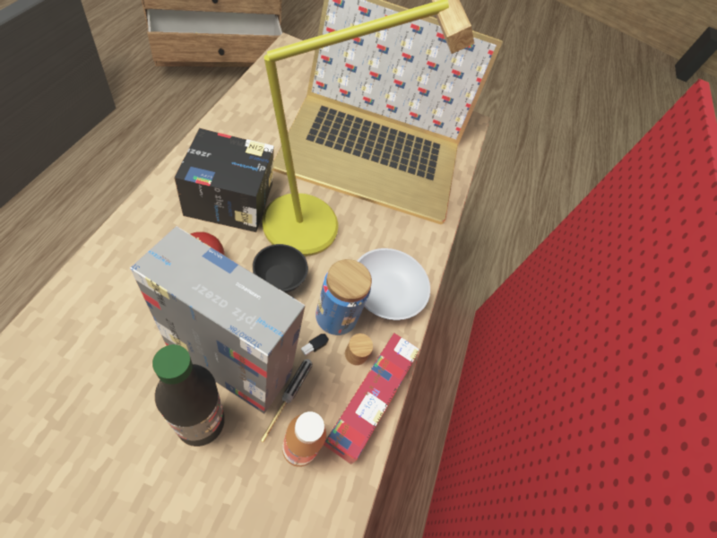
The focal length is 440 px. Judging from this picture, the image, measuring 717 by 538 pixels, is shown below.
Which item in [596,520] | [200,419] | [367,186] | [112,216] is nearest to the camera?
[200,419]

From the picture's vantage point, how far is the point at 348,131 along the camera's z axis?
88.7cm

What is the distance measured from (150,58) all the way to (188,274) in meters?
2.081

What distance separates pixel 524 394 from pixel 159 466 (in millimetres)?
774

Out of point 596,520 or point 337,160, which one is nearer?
point 596,520

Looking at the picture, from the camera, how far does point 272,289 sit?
43.4 centimetres

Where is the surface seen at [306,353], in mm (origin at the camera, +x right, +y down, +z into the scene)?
(-76, 122, 630)

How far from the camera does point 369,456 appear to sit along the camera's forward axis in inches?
22.94

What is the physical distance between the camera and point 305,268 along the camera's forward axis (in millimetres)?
682

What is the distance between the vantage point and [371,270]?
72.9 cm

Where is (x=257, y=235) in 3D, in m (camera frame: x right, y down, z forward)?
(-0.169, -0.056, 0.730)

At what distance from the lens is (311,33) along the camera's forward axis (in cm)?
242.0

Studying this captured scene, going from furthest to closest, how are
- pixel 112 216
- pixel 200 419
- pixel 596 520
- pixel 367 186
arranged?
pixel 367 186
pixel 112 216
pixel 596 520
pixel 200 419

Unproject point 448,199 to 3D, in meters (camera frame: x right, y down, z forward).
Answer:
(0.174, -0.134, 0.845)

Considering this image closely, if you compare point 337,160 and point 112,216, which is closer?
point 112,216

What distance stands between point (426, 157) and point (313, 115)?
0.247m

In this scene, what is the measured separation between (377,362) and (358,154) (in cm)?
43.3

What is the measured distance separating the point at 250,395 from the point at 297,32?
236.4 centimetres

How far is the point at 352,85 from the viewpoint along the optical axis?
35.25 inches

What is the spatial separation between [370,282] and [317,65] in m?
0.535

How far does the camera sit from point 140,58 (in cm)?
204.5

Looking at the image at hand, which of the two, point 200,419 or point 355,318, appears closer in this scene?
point 200,419

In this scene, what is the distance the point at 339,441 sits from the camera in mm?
548
